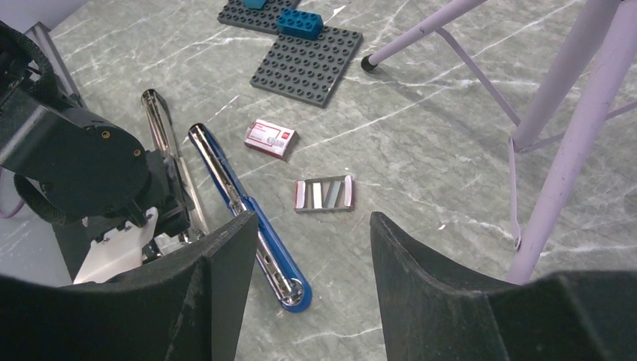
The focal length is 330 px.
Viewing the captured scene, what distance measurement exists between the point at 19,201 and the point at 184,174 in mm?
305

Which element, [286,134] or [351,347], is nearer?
[351,347]

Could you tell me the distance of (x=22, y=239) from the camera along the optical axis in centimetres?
49.1

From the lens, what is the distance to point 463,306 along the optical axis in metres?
0.048

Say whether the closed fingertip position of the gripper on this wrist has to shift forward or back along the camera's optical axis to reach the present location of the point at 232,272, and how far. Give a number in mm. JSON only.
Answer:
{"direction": "back", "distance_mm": 39}

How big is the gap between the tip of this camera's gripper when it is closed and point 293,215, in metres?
0.253

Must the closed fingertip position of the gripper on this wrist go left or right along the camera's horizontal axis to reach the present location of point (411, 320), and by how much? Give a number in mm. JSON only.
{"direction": "right", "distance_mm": 26}

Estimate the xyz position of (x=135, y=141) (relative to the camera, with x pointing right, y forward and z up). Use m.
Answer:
(-0.117, 0.201, 0.023)

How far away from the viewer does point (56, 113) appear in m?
0.169

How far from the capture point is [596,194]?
0.326 metres

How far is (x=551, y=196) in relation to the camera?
18.7cm

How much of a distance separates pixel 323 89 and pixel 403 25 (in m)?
0.153

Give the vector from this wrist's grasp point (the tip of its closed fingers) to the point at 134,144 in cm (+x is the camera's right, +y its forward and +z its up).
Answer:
(-11.1, 5.1, 4.0)

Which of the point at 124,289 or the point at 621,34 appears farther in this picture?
the point at 621,34

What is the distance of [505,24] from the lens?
0.423 metres

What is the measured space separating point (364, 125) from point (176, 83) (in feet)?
1.089

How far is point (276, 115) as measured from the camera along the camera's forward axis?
46.2 centimetres

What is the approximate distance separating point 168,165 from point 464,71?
14.57 inches

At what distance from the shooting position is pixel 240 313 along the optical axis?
120 millimetres

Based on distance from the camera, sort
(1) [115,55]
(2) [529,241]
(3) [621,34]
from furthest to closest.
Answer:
1. (1) [115,55]
2. (2) [529,241]
3. (3) [621,34]

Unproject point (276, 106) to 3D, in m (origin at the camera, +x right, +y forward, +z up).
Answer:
(-0.068, 0.467, 0.104)

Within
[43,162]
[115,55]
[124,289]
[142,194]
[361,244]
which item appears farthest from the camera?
[115,55]

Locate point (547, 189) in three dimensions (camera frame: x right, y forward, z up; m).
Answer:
(0.129, 0.188, -0.006)

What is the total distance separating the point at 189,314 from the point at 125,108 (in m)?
0.582

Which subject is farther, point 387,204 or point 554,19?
point 554,19

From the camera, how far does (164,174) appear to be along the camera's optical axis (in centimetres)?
30.2

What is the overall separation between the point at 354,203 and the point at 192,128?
251 mm
